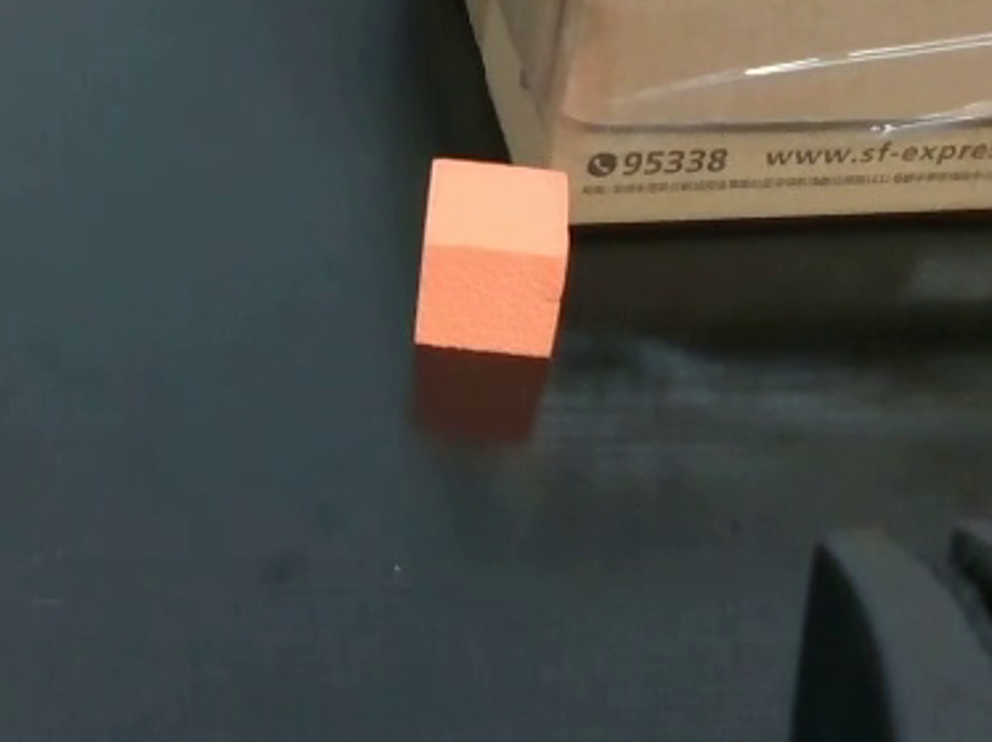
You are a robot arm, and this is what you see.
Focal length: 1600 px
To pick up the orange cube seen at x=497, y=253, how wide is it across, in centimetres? 3.6 centimetres wide.
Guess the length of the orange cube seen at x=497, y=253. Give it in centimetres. Around 5.1 centimetres, longest side.
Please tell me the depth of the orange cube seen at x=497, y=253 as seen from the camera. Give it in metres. I'd estimate 0.409 metres.
